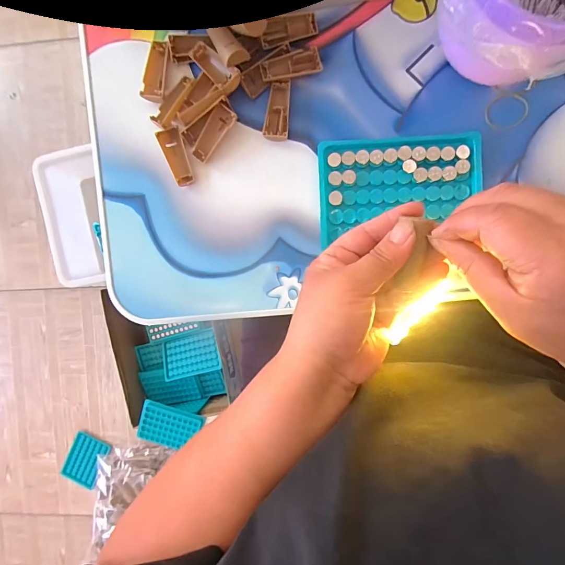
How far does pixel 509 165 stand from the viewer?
29.2 cm

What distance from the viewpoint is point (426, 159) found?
0.29 meters

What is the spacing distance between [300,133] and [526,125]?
0.614 ft

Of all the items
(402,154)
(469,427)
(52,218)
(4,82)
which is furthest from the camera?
(4,82)

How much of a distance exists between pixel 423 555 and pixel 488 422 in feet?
0.30

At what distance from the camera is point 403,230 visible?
0.728 ft

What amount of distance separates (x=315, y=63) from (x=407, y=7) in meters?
0.09

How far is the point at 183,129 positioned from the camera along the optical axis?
30.1 centimetres

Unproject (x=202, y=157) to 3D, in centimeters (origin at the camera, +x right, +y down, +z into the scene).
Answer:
(-7.0, -10.9, 30.6)

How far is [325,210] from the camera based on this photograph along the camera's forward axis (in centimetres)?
29.8

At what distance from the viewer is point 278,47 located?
11.47 inches

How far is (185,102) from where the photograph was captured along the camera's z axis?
301 mm

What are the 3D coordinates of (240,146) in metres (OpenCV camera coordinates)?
(-0.037, -0.120, 0.308)

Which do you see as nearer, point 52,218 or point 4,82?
point 52,218

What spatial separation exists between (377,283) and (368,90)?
7.18 inches

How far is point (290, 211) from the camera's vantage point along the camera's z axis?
0.999 ft

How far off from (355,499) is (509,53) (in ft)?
0.92

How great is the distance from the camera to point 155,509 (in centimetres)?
23.3

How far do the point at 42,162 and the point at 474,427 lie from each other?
0.91m

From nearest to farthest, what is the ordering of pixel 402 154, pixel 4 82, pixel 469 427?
pixel 469 427, pixel 402 154, pixel 4 82

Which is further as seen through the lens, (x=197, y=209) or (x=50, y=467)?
(x=50, y=467)

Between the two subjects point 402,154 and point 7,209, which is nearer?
point 402,154

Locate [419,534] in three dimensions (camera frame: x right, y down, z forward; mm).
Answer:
(61, 114, 157)
